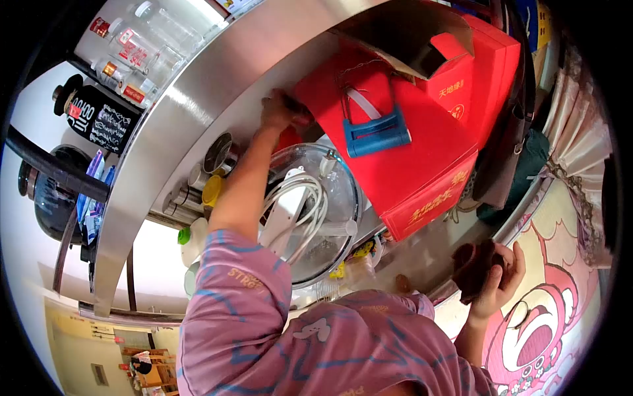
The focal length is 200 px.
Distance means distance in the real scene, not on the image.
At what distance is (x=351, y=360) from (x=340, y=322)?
0.236 ft

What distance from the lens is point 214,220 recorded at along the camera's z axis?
0.285 m

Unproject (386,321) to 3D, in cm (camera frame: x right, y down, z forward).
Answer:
(12.4, 18.5, 26.3)

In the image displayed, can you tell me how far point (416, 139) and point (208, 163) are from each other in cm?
50.0

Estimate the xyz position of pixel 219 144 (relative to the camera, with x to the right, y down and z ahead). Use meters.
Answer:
(-0.237, -0.161, 0.491)

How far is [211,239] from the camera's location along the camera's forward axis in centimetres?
25.9

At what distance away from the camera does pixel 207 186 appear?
0.480m

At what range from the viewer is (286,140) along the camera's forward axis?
0.498 m

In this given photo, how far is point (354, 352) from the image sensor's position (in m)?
0.181

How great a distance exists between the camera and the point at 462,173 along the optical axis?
206mm

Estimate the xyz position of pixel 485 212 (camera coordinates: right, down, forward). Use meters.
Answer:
(1.140, 0.050, 0.923)

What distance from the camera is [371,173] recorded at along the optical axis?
234 mm

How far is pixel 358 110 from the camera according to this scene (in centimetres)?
27.9

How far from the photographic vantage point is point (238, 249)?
0.257m
